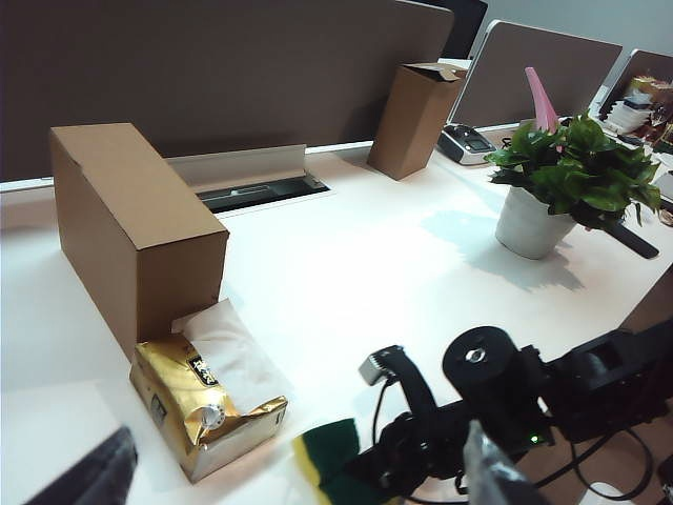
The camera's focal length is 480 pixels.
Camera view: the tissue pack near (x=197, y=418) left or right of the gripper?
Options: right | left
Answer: left
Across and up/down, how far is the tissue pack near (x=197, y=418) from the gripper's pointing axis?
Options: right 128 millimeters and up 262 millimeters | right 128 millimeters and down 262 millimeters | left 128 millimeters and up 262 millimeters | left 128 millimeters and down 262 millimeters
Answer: left 128 millimeters and down 262 millimeters
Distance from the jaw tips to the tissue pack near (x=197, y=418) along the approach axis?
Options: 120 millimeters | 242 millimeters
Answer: 242 millimeters
